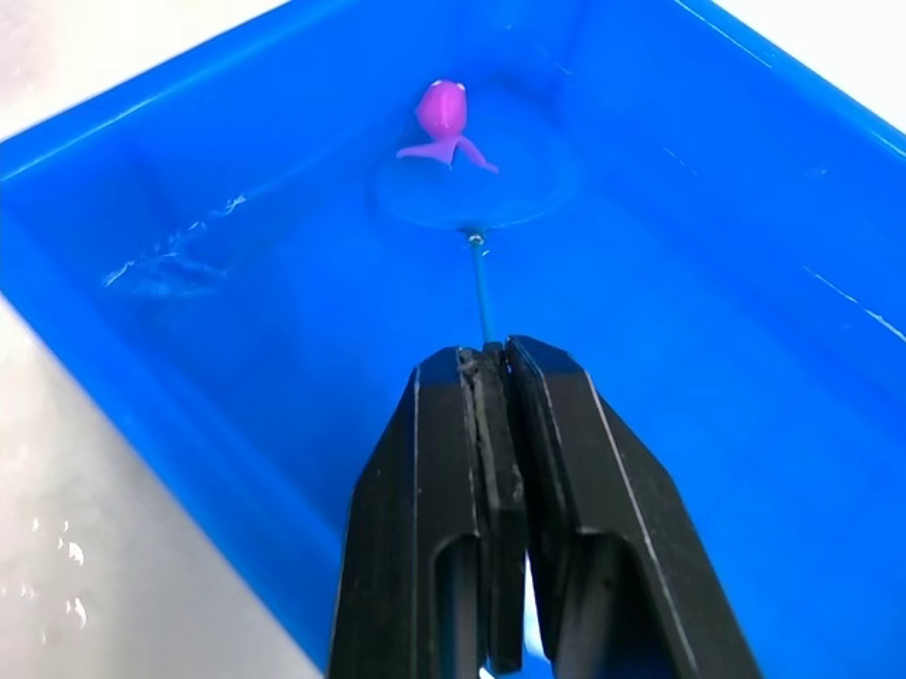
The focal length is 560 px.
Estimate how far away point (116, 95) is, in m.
0.129
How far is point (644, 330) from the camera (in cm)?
18.5
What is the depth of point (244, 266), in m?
0.174
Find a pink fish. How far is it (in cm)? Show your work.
Pixel: (442, 106)
Edges: (447, 162), (459, 84)
Span in the image = √((459 - 447)² + (162 - 84)²) = 79 px
Physical span ≈ 2.6 cm
Depth = focal length × physical span / span in the image = 560 × 2.6 / 79 = 18.4 cm
